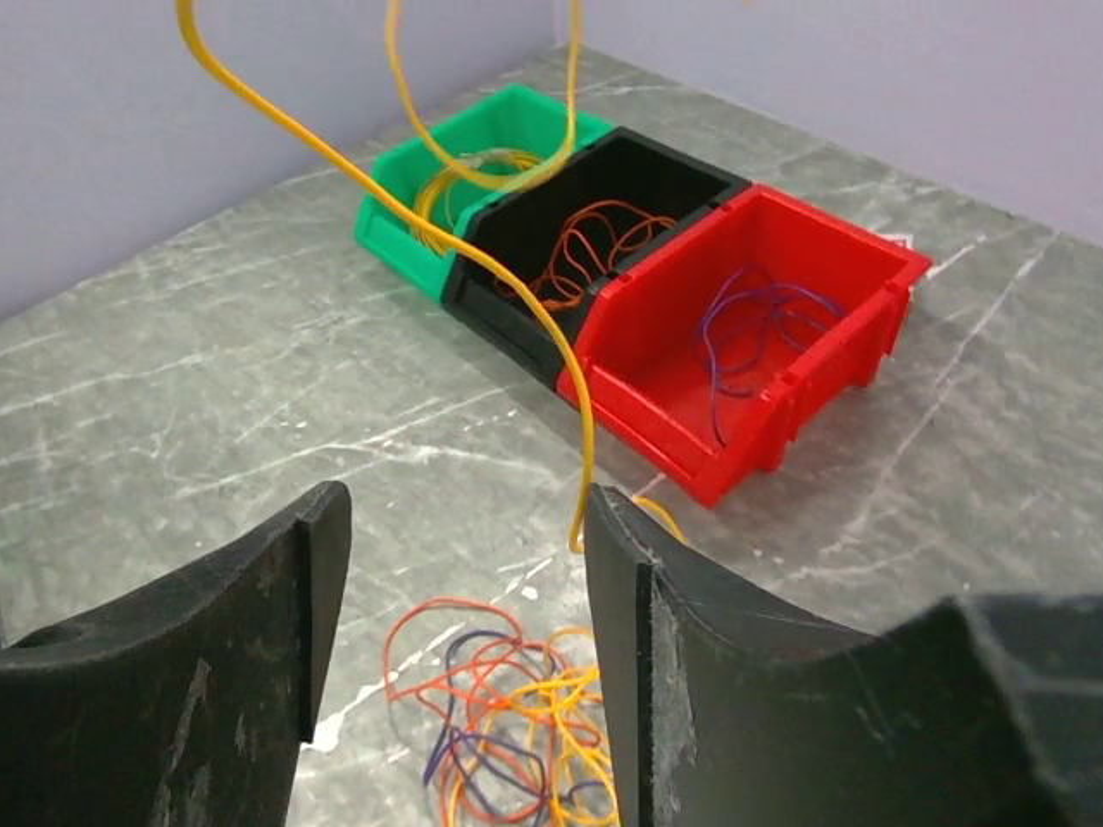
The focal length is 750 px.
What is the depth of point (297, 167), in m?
0.758
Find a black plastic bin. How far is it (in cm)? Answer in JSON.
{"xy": [635, 171], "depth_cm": 54.1}
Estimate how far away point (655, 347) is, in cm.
47.8
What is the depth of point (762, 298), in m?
0.493
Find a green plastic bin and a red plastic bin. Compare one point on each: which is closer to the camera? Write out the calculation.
Green plastic bin: at (519, 119), depth ≈ 61.1 cm
Red plastic bin: at (767, 233), depth ≈ 47.3 cm
Compare the depths: 47.3 < 61.1
Answer: red plastic bin
